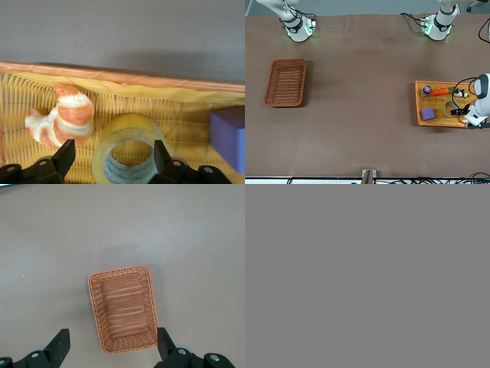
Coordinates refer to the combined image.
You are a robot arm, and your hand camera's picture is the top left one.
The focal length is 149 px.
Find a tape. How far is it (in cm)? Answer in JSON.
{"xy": [126, 128], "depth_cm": 18.6}
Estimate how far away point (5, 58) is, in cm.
22.2
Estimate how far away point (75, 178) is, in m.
0.262
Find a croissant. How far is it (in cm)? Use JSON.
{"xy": [63, 119], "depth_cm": 18.7}
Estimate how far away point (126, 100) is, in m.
0.230
